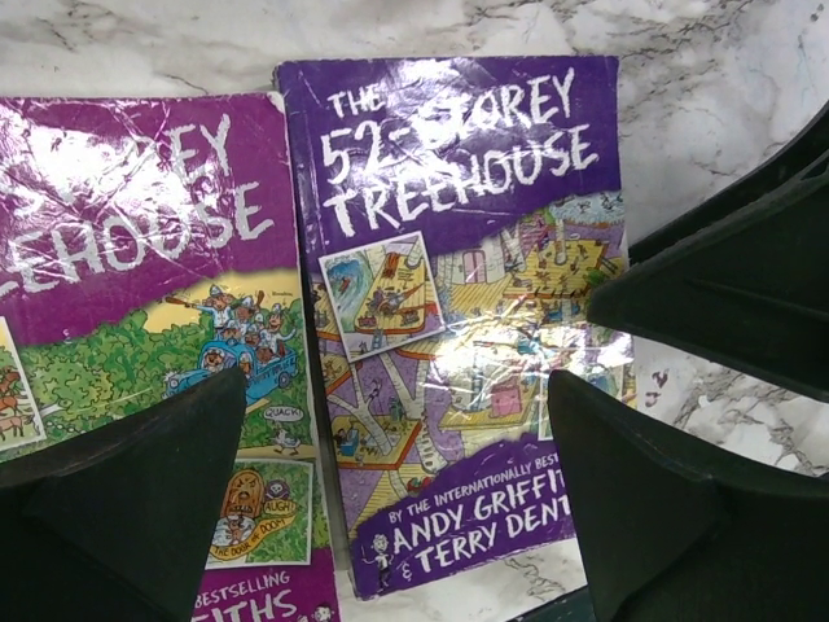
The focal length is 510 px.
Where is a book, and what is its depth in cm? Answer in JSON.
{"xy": [459, 184], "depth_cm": 18.8}
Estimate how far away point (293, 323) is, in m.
0.160
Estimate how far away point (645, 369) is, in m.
0.254
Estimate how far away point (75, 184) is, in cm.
14.4
